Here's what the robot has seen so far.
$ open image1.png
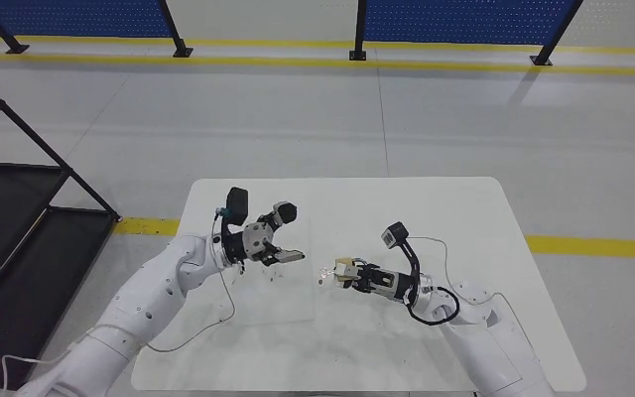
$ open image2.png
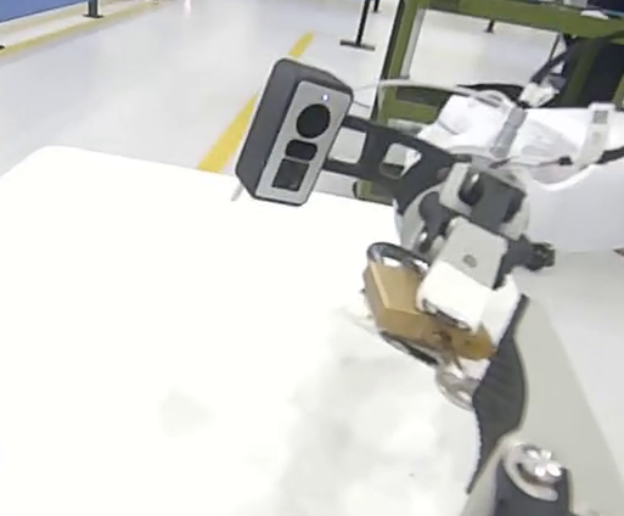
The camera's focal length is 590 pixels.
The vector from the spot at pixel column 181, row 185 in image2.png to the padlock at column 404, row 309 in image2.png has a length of 54.9 cm.
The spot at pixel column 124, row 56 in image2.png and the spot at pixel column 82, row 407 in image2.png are 366.4 cm apart.
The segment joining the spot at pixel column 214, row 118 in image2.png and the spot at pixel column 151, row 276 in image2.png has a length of 257.7 cm.
